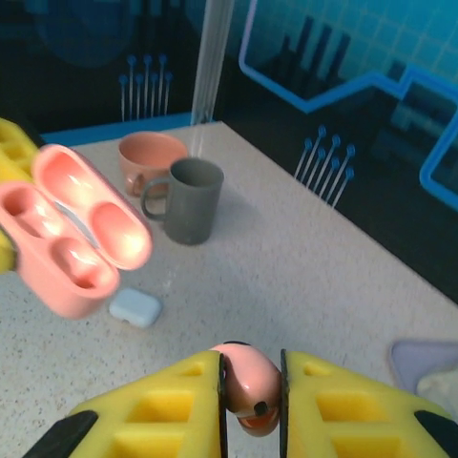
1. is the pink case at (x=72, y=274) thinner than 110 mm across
Yes.
